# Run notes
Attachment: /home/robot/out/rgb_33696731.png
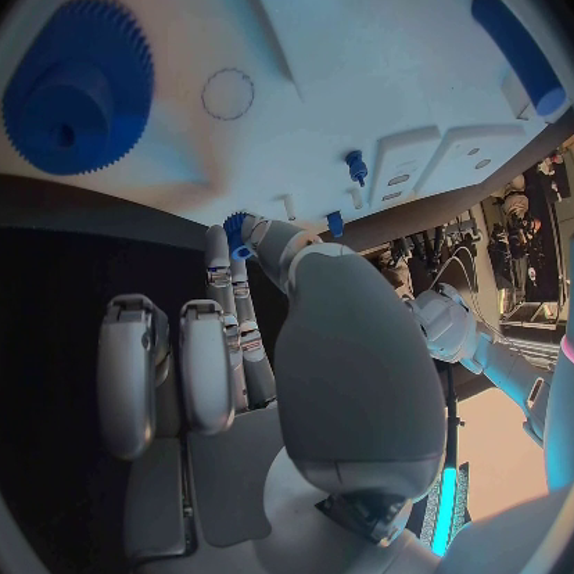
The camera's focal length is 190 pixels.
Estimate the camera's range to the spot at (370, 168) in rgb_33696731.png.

148 millimetres

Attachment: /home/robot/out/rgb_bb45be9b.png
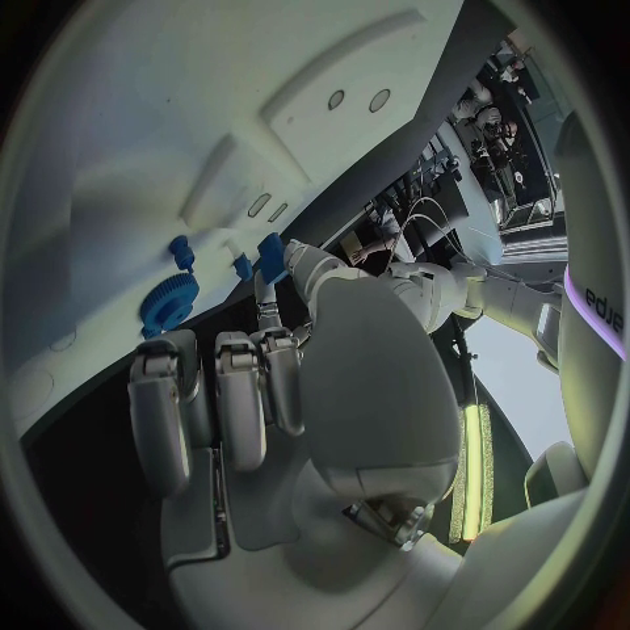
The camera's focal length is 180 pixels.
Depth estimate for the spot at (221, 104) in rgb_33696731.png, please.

68 millimetres

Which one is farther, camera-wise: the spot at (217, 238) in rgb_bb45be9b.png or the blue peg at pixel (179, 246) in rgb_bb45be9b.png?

the spot at (217, 238) in rgb_bb45be9b.png

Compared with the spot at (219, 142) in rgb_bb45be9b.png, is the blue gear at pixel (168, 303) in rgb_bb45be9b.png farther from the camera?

yes

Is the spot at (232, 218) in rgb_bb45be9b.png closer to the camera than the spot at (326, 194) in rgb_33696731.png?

yes

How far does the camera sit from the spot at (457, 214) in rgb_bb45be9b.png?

945 millimetres

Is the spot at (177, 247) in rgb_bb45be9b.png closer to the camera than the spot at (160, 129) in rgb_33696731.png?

no

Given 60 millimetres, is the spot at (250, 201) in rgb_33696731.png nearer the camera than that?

no

